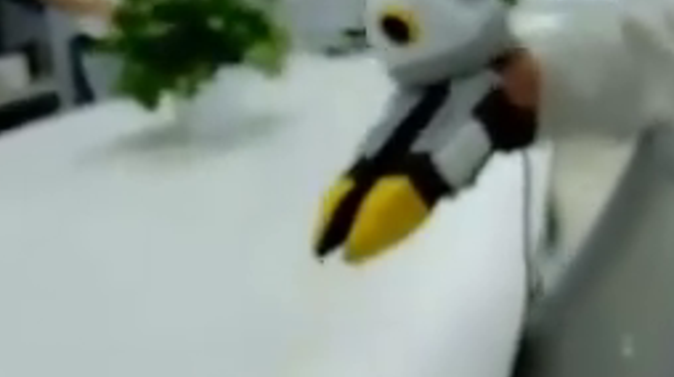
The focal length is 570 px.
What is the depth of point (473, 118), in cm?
28.4
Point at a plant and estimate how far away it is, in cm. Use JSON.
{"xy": [181, 30], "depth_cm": 92.6}
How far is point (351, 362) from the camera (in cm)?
39.0
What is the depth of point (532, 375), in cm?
35.3
